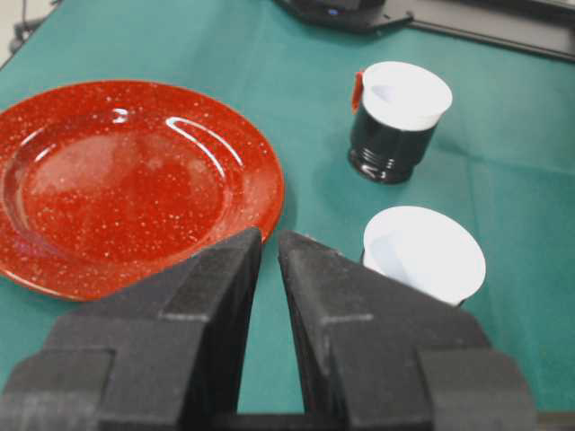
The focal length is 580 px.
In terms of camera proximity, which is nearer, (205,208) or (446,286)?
(446,286)

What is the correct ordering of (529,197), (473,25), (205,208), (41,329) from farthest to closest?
(473,25)
(529,197)
(205,208)
(41,329)

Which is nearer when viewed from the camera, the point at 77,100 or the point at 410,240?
the point at 410,240

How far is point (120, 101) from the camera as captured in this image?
54.2 cm

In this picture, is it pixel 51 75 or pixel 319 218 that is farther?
pixel 51 75

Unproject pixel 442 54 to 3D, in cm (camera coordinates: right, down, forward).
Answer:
(20.0, -21.5, 74.1)

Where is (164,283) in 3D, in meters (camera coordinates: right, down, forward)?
(-0.021, 0.011, 0.102)

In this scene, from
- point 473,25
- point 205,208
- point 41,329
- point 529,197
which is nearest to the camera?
point 41,329

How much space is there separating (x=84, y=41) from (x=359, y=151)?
0.325 metres

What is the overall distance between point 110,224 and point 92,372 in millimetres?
397

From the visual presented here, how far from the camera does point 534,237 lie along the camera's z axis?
1.726ft

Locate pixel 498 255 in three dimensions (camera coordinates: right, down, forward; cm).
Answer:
(18.4, 2.8, 50.2)

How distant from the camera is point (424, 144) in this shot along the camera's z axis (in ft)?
1.694

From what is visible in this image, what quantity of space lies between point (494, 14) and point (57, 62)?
1.990 feet

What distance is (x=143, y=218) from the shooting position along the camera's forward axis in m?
0.462

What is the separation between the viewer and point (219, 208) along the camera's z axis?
483 millimetres

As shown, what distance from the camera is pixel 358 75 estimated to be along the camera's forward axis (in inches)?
21.55

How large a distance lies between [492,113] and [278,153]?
273mm

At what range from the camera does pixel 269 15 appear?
0.735 meters

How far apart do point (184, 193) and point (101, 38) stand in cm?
25.8

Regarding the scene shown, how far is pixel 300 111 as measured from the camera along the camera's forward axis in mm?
602

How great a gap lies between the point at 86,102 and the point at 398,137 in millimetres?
282

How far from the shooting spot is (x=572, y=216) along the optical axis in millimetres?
555
